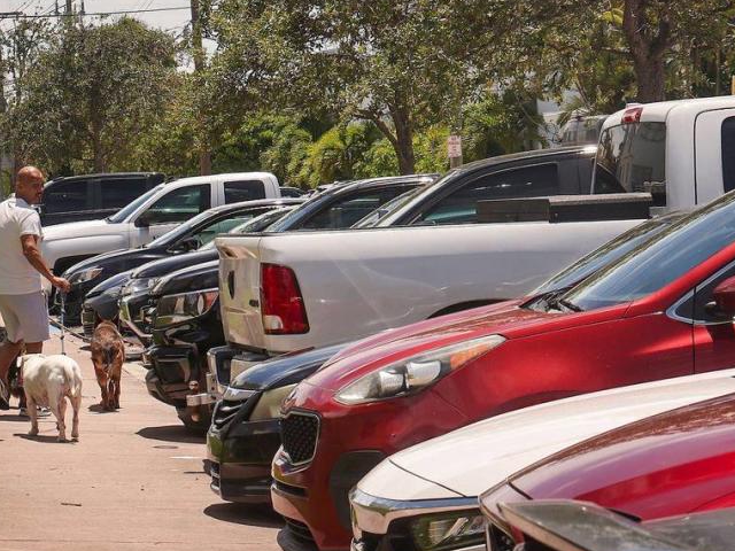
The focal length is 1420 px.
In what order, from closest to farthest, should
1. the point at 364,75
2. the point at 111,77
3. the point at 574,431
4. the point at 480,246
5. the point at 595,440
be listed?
the point at 595,440, the point at 574,431, the point at 480,246, the point at 364,75, the point at 111,77

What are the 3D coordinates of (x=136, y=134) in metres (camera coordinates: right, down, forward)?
(-7.93, -4.83, 49.01)

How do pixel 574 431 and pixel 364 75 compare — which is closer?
pixel 574 431

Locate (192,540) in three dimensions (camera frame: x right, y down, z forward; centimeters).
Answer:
(-90, 136, 742)

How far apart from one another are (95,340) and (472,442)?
26.2ft

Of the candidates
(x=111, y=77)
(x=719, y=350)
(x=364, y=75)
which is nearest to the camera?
(x=719, y=350)

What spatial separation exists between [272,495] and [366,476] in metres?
1.50

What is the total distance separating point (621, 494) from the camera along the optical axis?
3.32m

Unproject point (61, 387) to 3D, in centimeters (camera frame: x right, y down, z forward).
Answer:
(-221, 81, 1040)

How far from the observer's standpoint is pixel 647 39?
694 inches

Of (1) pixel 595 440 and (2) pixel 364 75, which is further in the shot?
(2) pixel 364 75

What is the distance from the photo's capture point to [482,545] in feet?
14.2

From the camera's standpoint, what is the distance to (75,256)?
70.1 ft

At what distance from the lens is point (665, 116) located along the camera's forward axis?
8.66m

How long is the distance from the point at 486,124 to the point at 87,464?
3341 centimetres

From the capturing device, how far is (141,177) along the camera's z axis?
26390 mm

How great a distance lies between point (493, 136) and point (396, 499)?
39.0m

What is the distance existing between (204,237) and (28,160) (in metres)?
33.6

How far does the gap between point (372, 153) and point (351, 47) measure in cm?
1771

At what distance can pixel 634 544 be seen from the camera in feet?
7.76

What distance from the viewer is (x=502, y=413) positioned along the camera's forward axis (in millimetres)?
5475

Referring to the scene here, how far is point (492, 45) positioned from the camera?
18.0 metres

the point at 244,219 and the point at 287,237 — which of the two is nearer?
the point at 287,237
